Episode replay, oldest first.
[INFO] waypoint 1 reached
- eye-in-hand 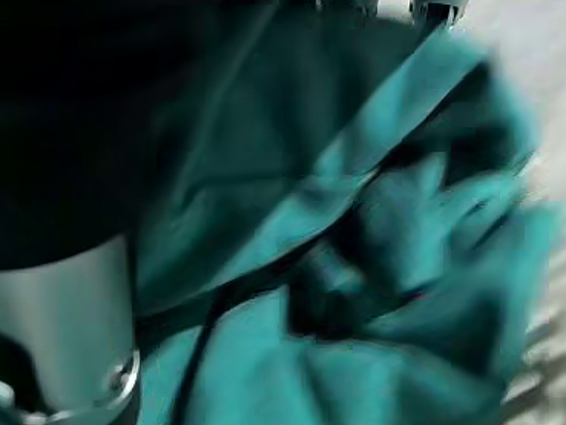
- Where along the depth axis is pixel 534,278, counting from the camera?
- 100 mm.
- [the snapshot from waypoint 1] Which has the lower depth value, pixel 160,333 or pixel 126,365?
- Pixel 126,365.
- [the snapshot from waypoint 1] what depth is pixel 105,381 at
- 64 mm.
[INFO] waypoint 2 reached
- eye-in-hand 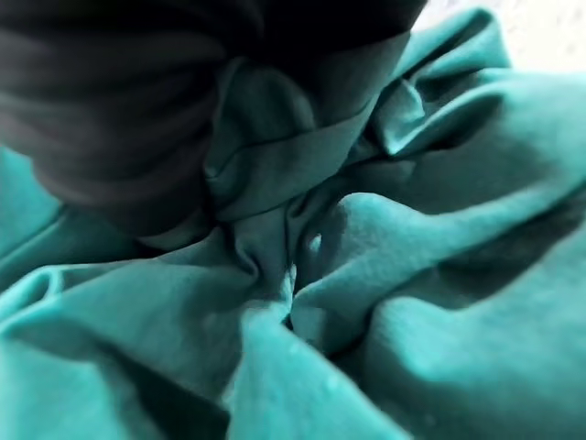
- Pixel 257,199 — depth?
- 75 mm.
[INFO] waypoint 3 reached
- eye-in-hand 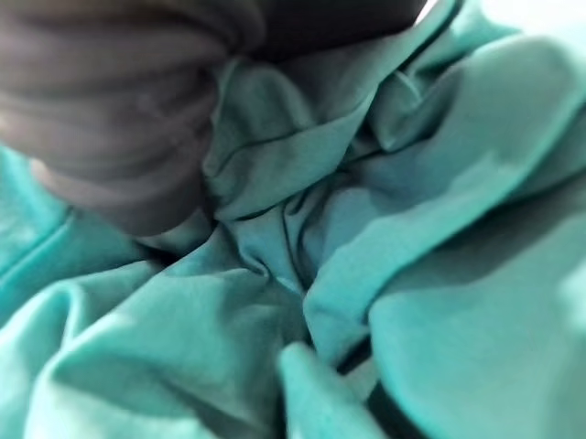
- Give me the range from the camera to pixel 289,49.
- 66 mm.
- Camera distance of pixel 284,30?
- 62 mm.
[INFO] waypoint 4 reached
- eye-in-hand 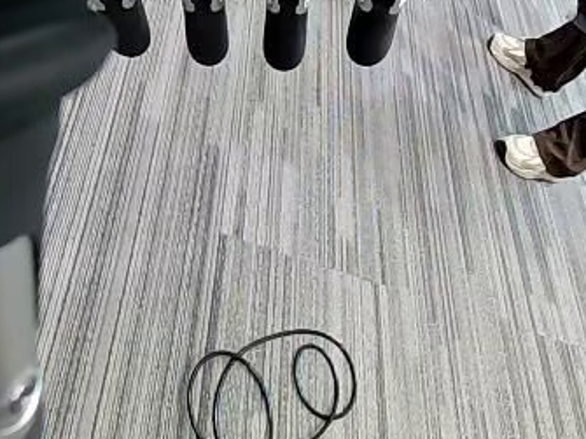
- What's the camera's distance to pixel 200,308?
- 749 mm.
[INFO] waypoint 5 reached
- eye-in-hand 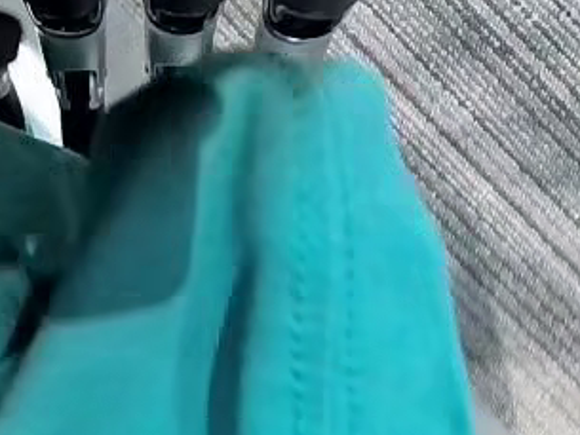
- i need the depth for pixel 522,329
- 391 mm.
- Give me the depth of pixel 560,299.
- 390 mm.
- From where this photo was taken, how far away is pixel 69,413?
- 76 mm.
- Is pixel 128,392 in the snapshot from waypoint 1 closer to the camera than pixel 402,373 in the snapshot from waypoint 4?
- Yes.
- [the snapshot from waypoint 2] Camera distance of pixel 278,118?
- 65 mm.
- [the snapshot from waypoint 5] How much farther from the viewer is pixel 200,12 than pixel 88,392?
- 41 mm.
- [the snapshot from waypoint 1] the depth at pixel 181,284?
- 101 mm.
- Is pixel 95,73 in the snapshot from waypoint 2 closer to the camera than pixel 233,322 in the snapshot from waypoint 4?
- Yes.
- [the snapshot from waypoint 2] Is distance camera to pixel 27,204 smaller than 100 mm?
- Yes.
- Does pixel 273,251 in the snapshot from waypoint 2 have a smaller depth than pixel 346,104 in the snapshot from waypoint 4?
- Yes.
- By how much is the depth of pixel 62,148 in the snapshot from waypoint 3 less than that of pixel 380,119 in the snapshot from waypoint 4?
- 1070 mm.
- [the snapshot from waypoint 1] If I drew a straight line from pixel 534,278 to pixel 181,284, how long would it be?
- 75 mm.
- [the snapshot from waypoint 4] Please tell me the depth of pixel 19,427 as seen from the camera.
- 73 mm.
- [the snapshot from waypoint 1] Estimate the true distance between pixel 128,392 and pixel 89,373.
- 8 mm.
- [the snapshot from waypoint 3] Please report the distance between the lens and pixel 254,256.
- 83 mm.
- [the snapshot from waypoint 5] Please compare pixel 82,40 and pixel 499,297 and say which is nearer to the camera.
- Pixel 82,40.
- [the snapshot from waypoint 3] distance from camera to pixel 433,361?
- 45 mm.
